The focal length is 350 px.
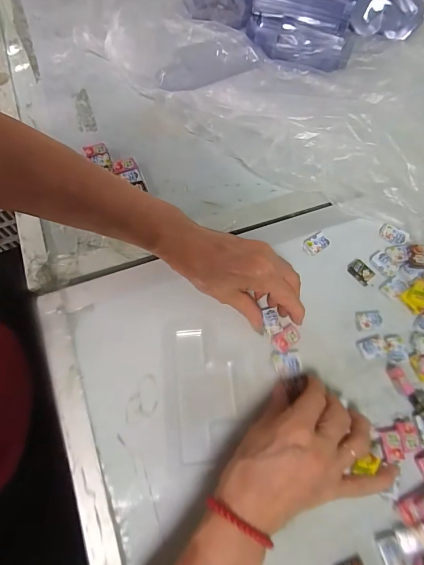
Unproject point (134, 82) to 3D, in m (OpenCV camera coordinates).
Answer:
(-0.099, -0.256, 0.452)

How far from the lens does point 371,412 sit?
329mm

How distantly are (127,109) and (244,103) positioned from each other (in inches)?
5.91

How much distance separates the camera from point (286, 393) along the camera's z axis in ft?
1.04

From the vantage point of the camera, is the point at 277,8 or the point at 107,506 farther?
the point at 277,8

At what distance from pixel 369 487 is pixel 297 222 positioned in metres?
0.26

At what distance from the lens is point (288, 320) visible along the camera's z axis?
35.5cm

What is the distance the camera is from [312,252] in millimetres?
381

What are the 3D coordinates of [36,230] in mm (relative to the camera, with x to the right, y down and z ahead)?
(-190, -56, 382)

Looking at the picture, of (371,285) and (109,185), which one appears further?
(371,285)

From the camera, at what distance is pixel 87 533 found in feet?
0.95

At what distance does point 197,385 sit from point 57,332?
147mm

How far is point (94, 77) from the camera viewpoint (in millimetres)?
471

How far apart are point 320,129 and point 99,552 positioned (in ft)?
1.48

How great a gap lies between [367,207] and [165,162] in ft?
0.79

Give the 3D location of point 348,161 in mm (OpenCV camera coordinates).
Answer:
(149, -132, 386)

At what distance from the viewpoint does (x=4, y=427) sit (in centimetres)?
32.1

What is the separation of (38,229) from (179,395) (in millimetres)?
233

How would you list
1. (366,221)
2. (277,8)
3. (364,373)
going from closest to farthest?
1. (364,373)
2. (366,221)
3. (277,8)

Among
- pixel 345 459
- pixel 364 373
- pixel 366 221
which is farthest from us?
pixel 366 221

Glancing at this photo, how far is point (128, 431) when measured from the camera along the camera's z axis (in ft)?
1.04

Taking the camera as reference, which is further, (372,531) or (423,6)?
(423,6)

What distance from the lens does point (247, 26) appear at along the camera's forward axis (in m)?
0.48
